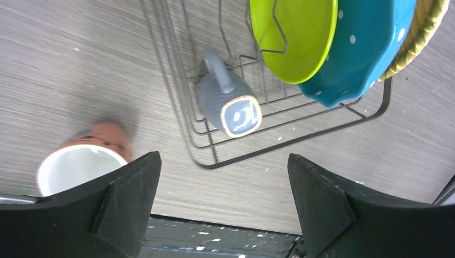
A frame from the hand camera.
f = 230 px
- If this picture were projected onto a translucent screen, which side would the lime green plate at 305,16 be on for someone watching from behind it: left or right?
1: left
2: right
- 1
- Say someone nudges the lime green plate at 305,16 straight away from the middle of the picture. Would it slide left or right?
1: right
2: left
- 1
